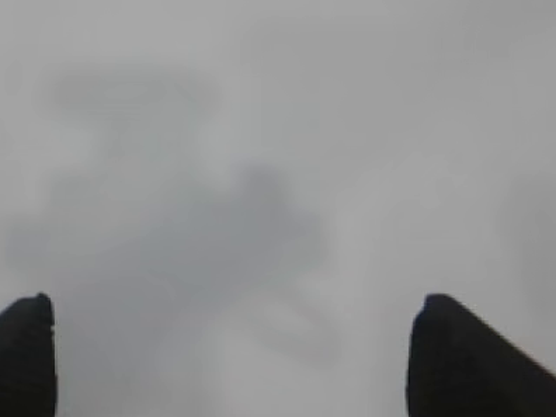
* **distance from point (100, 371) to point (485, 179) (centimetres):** 22.5
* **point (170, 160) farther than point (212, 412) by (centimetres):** 5.8
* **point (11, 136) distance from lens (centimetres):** 38.3
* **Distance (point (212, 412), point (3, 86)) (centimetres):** 22.6
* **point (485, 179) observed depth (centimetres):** 38.5
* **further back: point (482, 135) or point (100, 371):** point (482, 135)
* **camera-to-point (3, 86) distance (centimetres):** 39.9
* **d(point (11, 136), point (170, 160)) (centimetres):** 9.3
